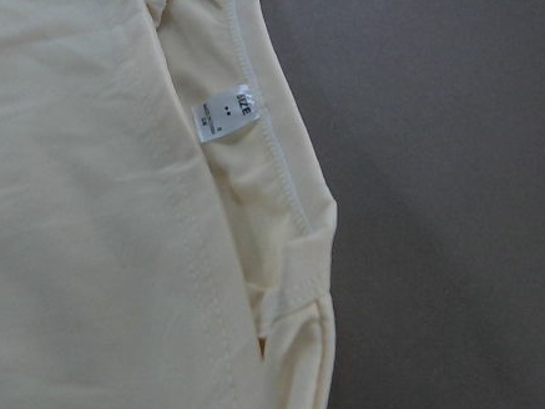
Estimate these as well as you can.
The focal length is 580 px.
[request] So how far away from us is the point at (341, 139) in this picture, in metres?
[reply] ~0.234 m
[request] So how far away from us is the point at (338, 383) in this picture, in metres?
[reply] ~0.201 m
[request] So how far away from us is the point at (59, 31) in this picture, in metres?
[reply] ~0.258 m
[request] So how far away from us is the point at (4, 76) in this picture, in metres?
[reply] ~0.251 m
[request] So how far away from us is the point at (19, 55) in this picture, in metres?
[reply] ~0.254 m
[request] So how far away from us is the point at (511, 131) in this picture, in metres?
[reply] ~0.227 m
